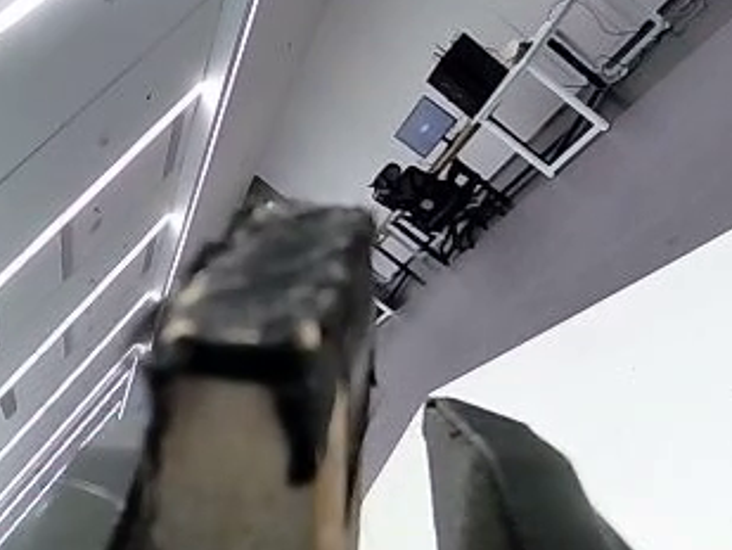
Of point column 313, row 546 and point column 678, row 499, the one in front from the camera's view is point column 313, row 546.
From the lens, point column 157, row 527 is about 61 millimetres away.
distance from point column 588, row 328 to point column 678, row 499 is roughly 262 millimetres
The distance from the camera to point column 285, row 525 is 61 millimetres.
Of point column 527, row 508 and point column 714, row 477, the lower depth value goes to point column 527, row 508.
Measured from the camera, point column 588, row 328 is 584 millimetres away.
